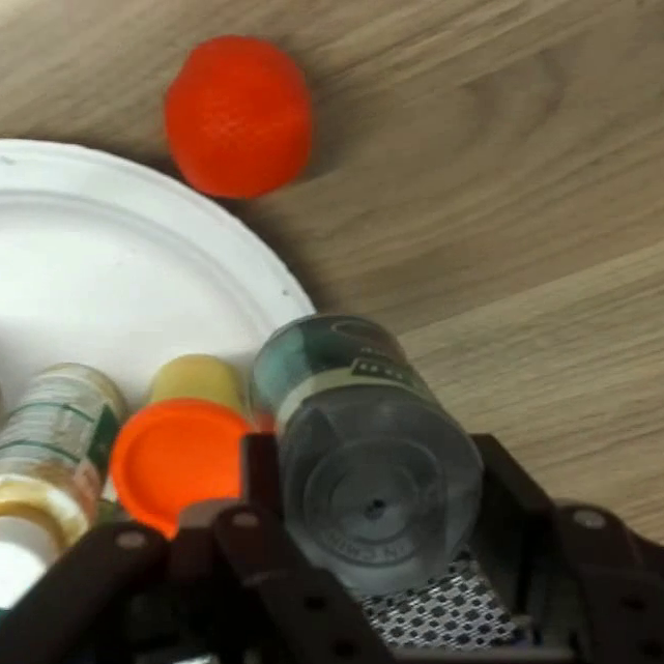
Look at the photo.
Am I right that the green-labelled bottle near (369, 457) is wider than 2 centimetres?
Yes.

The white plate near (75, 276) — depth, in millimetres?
The distance from the camera to the white plate near (75, 276) is 275 millimetres.

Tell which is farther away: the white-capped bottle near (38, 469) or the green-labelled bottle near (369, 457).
Checking the white-capped bottle near (38, 469) against the green-labelled bottle near (369, 457), the farther from the camera turns out to be the white-capped bottle.

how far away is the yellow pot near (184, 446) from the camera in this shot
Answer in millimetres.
The yellow pot near (184, 446) is at a depth of 245 millimetres.

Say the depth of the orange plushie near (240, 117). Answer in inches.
The orange plushie near (240, 117) is at a depth of 8.1 inches.

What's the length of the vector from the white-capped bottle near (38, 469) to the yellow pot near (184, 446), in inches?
A straight line from the white-capped bottle near (38, 469) to the yellow pot near (184, 446) would be 1.8 inches long.

